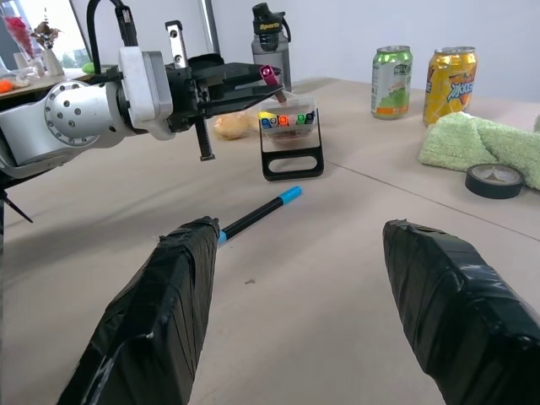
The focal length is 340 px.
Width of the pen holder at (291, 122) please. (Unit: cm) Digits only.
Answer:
7.6
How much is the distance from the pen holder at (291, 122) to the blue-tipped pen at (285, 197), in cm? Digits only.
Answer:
9.7
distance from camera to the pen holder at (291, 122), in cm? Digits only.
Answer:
40.1
